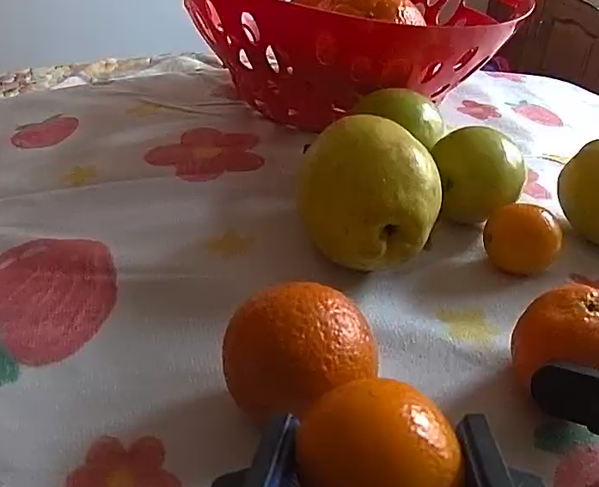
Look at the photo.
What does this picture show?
Several orange and green fruits sit on a white tablecloth printed with red fruit and flowers, with a red basket behind them and dark gripper fingers at the bottom edge.
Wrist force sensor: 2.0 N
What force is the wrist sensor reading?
The wrist force sensor reads 2.0 N.
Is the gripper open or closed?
The gripper is open, with its fingers apart on either side of an orange fruit.
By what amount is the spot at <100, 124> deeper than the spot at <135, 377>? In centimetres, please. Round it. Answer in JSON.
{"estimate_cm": 16}
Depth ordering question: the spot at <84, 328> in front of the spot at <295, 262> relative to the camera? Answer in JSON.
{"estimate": true}
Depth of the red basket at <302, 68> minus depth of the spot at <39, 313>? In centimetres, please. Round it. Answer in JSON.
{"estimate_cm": 8}
